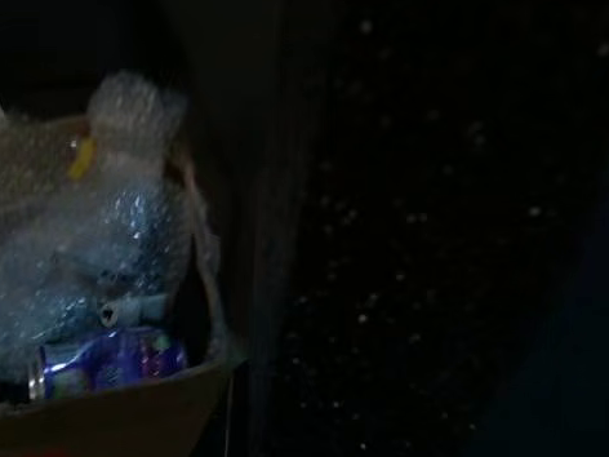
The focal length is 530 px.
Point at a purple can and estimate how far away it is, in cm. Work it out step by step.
Location: (111, 359)
Edges: (29, 377), (181, 343)
Apparent size = √((181 - 29)² + (377 - 343)²) = 156 px
True size ≈ 9.9 cm
Distance from the camera = focal length · true size / apparent size = 530 · 9.9 / 156 = 33.6 cm
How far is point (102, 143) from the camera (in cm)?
47.4
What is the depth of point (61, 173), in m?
0.480
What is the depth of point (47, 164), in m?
0.483
